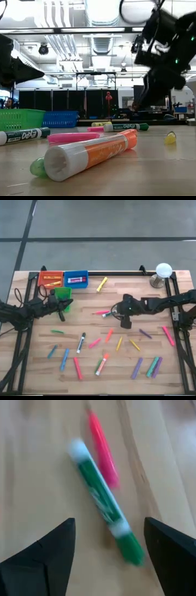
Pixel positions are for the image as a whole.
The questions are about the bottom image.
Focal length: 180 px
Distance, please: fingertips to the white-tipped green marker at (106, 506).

45 mm

